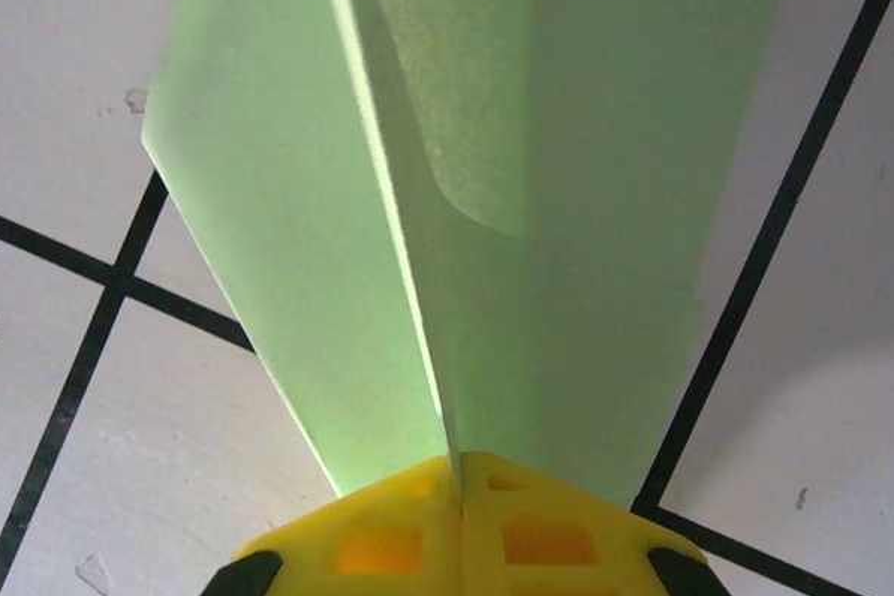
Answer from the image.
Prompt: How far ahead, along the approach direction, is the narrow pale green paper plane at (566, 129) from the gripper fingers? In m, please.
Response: 0.031 meters.

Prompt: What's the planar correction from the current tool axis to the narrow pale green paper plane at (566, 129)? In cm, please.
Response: Right: 1.8 centimeters; up: 4.9 centimeters.

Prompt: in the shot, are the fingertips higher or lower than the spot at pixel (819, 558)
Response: Higher.

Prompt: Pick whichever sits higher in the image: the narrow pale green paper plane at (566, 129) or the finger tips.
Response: The narrow pale green paper plane at (566, 129).

